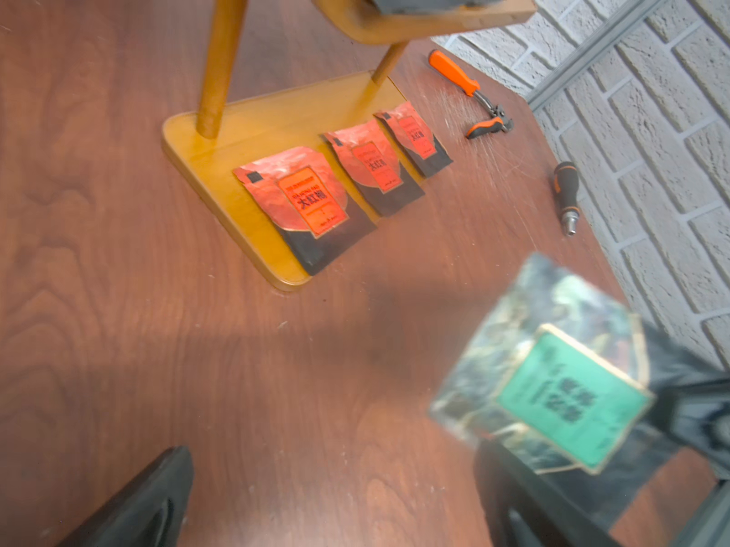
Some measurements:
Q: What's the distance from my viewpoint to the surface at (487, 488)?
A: 9.0cm.
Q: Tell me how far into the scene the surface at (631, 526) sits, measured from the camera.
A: 32.3cm from the camera.
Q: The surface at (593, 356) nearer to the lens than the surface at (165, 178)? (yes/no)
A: yes
